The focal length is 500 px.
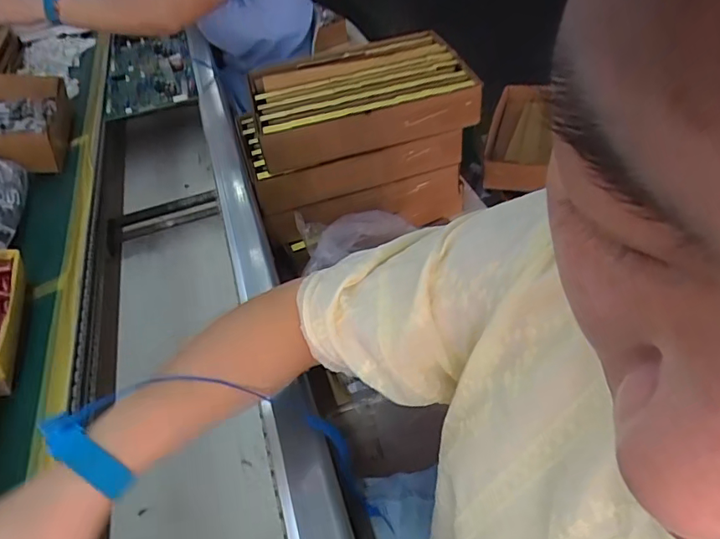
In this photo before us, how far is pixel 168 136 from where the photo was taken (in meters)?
1.166

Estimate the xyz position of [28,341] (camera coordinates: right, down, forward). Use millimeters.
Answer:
(-404, 87, 611)

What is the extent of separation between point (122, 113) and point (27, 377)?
1.851ft

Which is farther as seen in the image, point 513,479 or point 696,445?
point 513,479

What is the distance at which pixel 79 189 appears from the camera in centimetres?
82.1

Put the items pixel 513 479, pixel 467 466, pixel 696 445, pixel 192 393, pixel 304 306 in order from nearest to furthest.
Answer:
pixel 696 445 → pixel 513 479 → pixel 467 466 → pixel 192 393 → pixel 304 306

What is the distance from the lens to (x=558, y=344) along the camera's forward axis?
26.5cm

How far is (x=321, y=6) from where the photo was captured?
1652 mm

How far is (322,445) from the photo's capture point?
1.490ft

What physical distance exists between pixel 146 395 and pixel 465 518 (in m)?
0.228

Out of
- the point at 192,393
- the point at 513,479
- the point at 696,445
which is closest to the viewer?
the point at 696,445

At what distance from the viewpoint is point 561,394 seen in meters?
0.263

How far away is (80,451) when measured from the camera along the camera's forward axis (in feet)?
1.027

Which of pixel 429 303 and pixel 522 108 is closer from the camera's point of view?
pixel 429 303

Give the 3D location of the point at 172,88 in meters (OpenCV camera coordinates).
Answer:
(-0.376, -0.365, 1.010)

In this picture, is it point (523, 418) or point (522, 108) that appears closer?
point (523, 418)

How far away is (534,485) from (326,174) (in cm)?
64.0

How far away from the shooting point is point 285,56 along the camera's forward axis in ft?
3.950

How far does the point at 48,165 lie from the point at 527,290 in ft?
2.697

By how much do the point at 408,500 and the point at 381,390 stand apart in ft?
0.784

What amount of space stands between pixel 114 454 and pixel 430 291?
0.226 metres

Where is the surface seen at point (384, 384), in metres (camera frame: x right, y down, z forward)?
(0.019, 0.088, 0.384)

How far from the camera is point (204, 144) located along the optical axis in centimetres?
121.5
